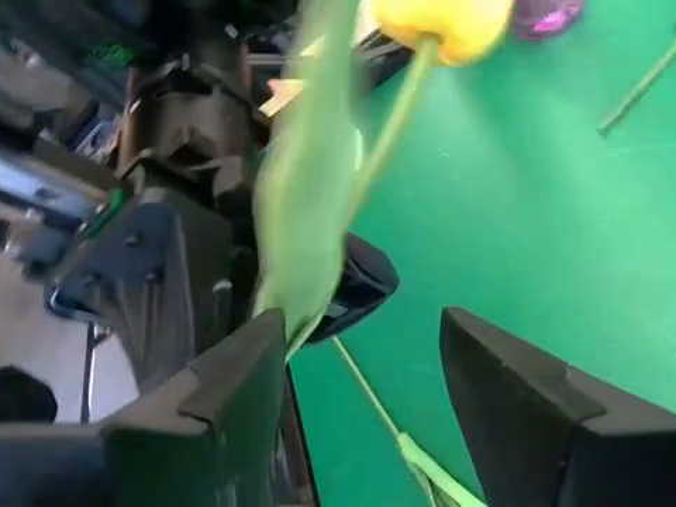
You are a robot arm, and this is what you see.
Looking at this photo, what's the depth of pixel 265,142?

It's about 16 cm away.

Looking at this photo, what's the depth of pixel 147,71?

It's about 16 cm away.

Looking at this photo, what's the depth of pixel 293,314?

It's about 13 cm away.

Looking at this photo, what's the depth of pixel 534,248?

It's about 37 cm away.

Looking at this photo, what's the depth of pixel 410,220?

It's about 45 cm away.

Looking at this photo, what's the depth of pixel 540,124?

It's about 41 cm away.

